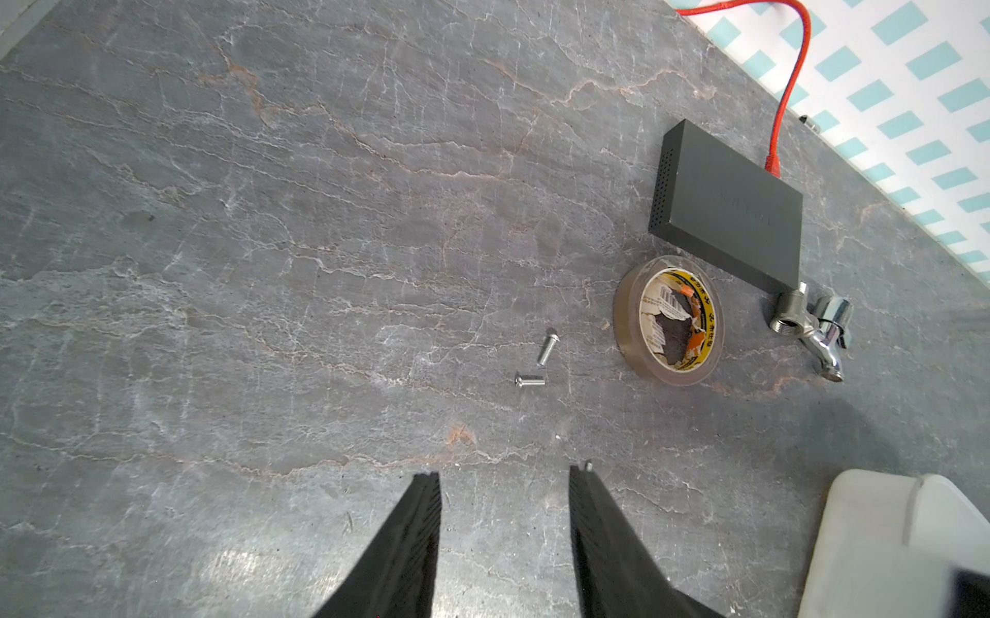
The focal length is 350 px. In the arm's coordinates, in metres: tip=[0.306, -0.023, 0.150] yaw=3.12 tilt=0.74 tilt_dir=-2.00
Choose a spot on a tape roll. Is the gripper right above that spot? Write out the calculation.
Tape roll: at (672, 269)
Spot straight below the gripper: (426, 425)
Gap right in the image ~ 0.193 m
Gap up in the image ~ 0.109 m
Image right, in the arm's axes = (cos(yaw), sin(yaw)) = (cos(3.12), sin(3.12)) = (-1.000, 0.022)
Image up, in the arm's axes = (-sin(yaw), cos(yaw)) = (-0.022, -1.000)
Move = gap right * image right + gap up * image up = 0.193 * (-1.000, 0.022) + 0.109 * (-0.022, -1.000) = (-0.195, -0.105) m
Target = tip + move = (0.306, -0.023) + (-0.195, -0.105) = (0.111, -0.128) m
Distance to move = sqrt((-0.195)**2 + (-0.105)**2) = 0.221 m
Lined up (within 0.02 m)? 0.221 >= 0.02, so no
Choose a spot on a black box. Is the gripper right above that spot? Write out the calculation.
Black box: at (727, 211)
Spot straight below the gripper: (426, 425)
Gap right in the image ~ 0.257 m
Gap up in the image ~ 0.164 m
Image right, in the arm's axes = (cos(yaw), sin(yaw)) = (cos(3.12), sin(3.12)) = (-1.000, 0.022)
Image up, in the arm's axes = (-sin(yaw), cos(yaw)) = (-0.022, -1.000)
Move = gap right * image right + gap up * image up = 0.257 * (-1.000, 0.022) + 0.164 * (-0.022, -1.000) = (-0.261, -0.158) m
Target = tip + move = (0.306, -0.023) + (-0.261, -0.158) = (0.045, -0.181) m
Distance to move = sqrt((-0.261)**2 + (-0.158)**2) = 0.305 m
Lined up (within 0.02 m)? 0.305 >= 0.02, so no
